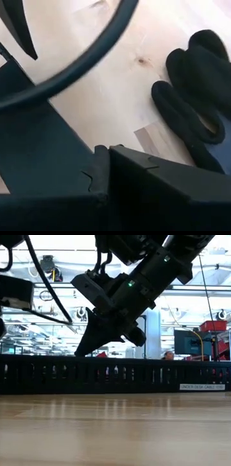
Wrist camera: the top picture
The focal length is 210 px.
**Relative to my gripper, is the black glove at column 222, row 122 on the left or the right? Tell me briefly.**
The black glove at column 222, row 122 is positioned to the gripper's right.

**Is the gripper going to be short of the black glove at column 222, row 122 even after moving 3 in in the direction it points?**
no

